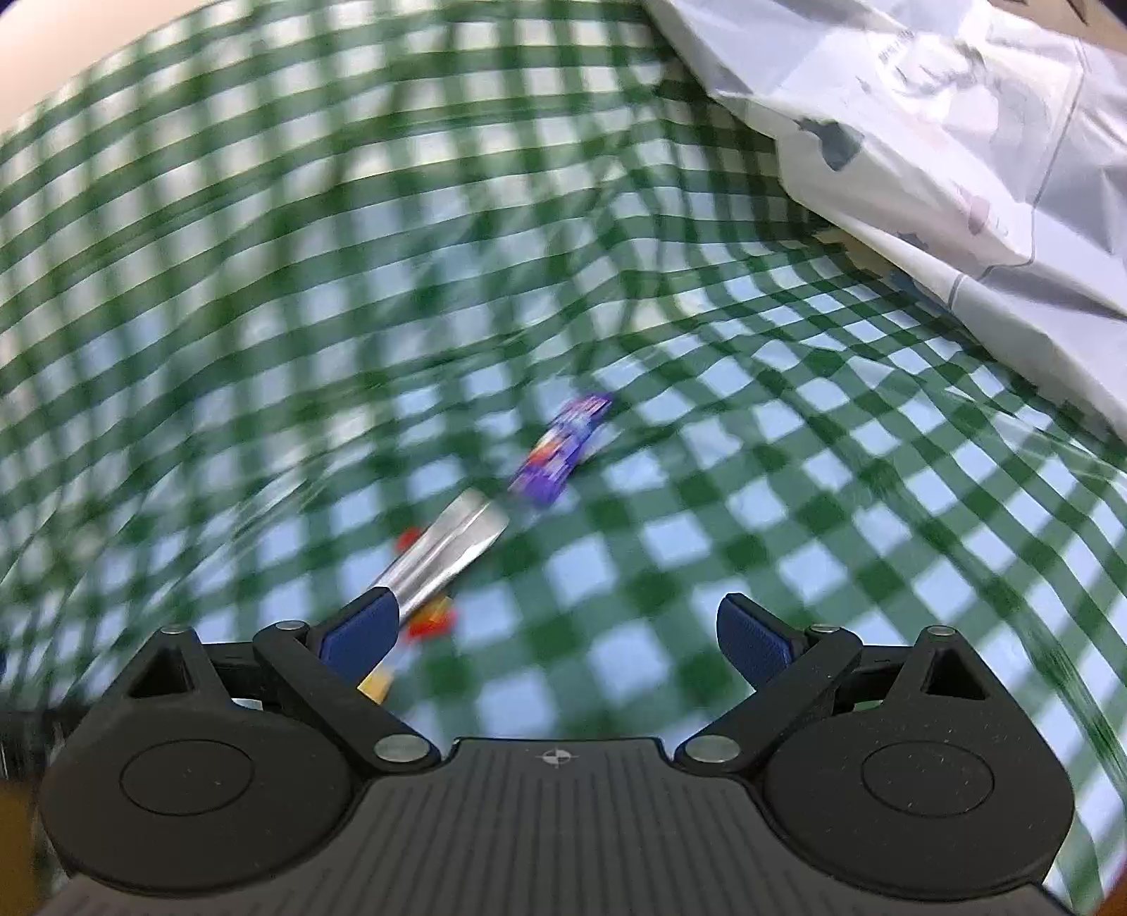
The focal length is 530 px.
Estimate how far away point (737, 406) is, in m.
0.360
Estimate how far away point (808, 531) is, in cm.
27.8
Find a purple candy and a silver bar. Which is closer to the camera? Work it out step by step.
Purple candy: pixel (564, 448), depth ≈ 32.1 cm
Silver bar: pixel (451, 557), depth ≈ 27.3 cm
Compare the depths: 27.3 < 32.1
Closer to the camera: silver bar
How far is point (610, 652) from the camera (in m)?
0.244
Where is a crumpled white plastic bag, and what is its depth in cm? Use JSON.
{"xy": [951, 141], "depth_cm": 36.6}
